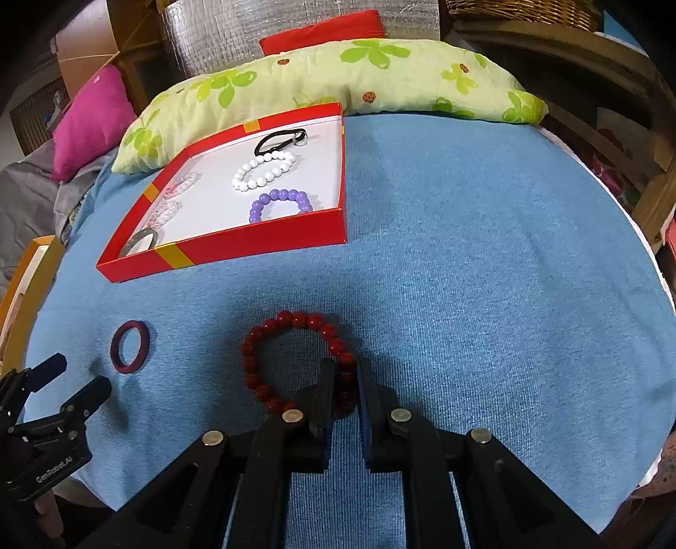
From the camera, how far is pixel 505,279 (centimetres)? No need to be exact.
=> about 14 cm
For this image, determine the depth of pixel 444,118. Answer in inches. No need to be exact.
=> about 12 in
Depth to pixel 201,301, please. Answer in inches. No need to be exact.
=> about 6 in
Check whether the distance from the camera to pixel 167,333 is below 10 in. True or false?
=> true
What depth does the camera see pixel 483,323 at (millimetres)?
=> about 129 mm
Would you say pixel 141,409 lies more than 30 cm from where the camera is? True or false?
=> false
